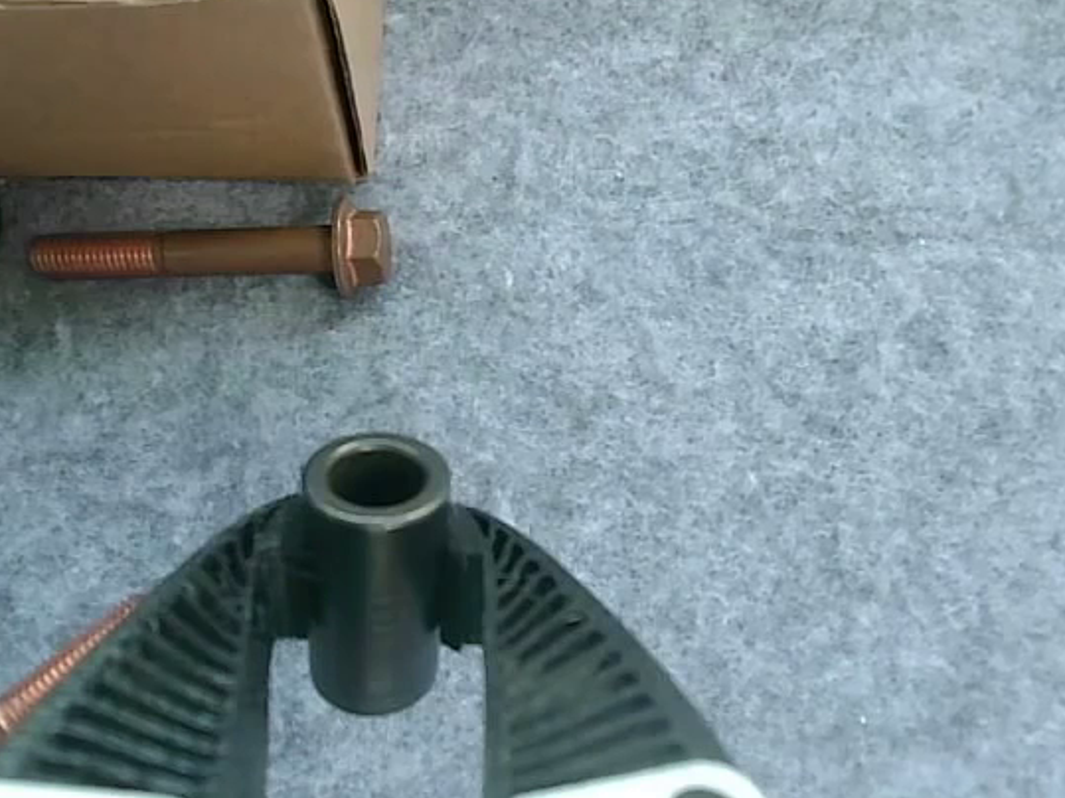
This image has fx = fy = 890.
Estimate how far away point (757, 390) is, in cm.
18.0
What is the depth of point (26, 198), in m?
0.195
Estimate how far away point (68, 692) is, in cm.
8.6
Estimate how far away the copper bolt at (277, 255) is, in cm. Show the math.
Actual span ≈ 6.2 cm
Opposite edges: (100, 278), (390, 242)
Apparent span = √((390 − 100)² + (278 − 242)²) = 292 px
Depth = focal length × actual span / apparent span = 890 × 6.2 / 292 = 18.9 cm
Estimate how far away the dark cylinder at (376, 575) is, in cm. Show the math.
Actual span ≈ 3.9 cm
Opposite edges: (376, 435), (376, 714)
Apparent span = 714 − 435 = 279 px
Depth = focal length × actual span / apparent span = 890 × 3.9 / 279 = 12.4 cm
